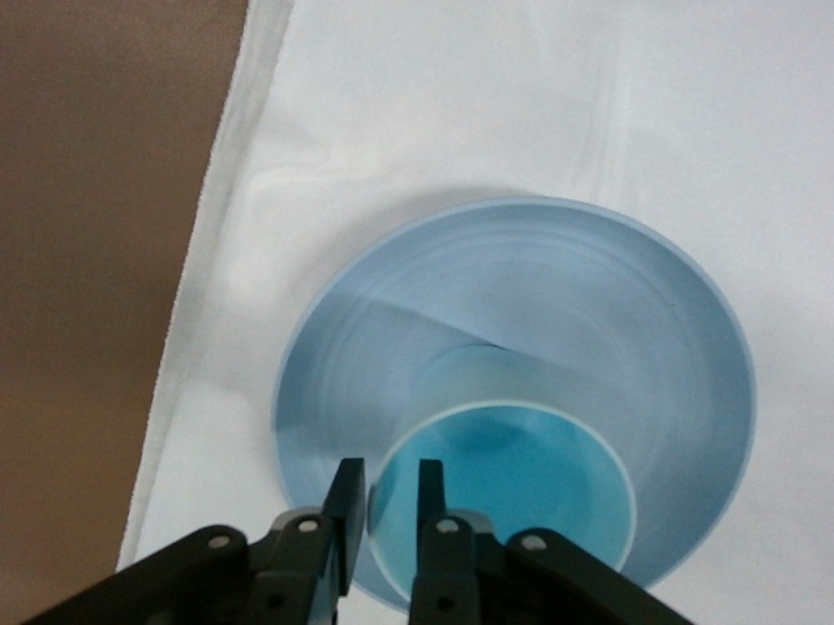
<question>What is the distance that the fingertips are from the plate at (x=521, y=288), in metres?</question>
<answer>0.101 metres</answer>
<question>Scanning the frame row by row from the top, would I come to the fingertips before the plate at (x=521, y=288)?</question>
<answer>No</answer>
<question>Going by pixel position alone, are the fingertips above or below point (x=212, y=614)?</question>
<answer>Above</answer>
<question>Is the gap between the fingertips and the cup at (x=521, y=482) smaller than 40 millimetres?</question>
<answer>No</answer>
